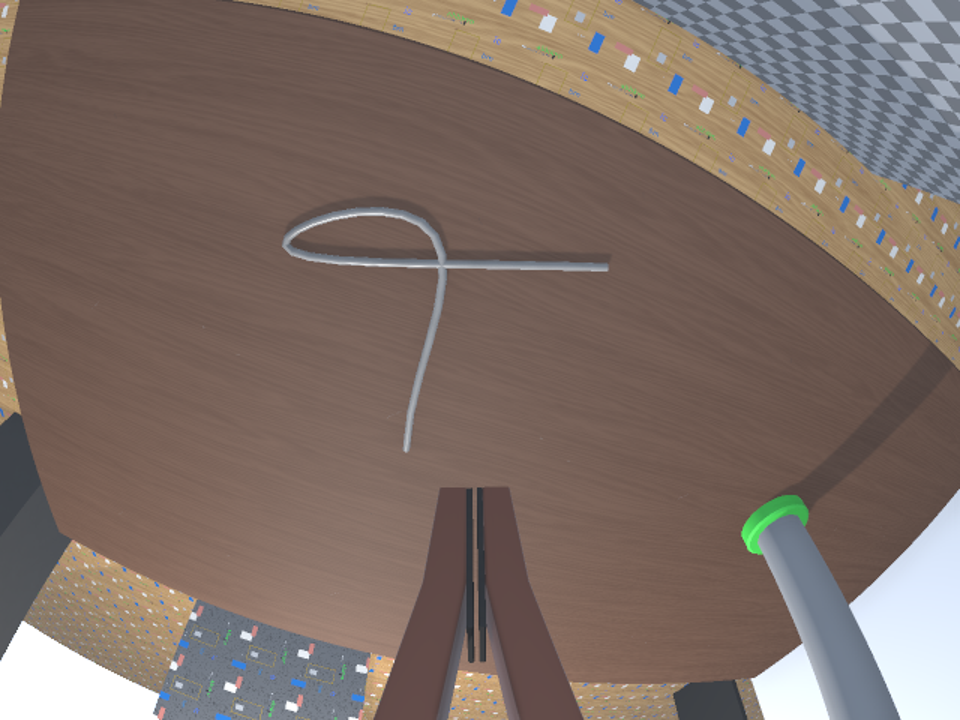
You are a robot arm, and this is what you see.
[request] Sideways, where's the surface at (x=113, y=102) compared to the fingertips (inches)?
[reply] 11 inches to the left
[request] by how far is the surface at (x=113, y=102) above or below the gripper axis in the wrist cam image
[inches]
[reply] 5 inches up
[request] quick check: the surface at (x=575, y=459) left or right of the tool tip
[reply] right
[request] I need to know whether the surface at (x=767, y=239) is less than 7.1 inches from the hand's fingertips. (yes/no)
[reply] no
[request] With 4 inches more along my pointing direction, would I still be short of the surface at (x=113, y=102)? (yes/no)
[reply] yes
